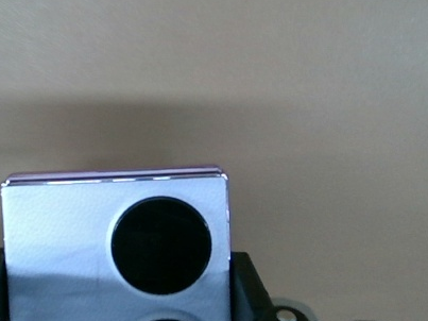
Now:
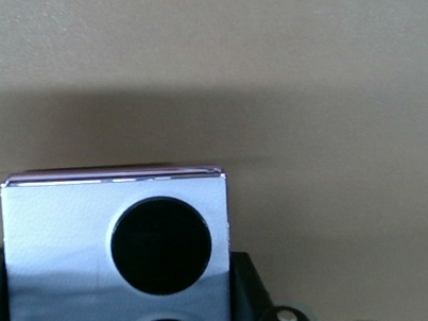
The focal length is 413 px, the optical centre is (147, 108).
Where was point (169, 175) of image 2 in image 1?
moved
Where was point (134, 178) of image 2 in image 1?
moved
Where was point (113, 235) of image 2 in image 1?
moved
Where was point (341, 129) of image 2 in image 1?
[326, 205]
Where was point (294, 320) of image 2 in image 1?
on the gripper
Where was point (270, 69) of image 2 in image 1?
[285, 166]
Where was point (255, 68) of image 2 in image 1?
[277, 165]
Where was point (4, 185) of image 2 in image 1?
moved
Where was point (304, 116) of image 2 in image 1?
[304, 196]
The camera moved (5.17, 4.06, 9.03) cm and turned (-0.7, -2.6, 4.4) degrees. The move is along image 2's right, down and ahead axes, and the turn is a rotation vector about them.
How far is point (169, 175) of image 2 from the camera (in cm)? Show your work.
In image 1: it moved, so can't triangulate
Estimated depth ≈ 13.0 cm
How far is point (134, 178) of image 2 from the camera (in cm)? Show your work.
In image 1: it moved, so can't triangulate
Estimated depth ≈ 13.0 cm
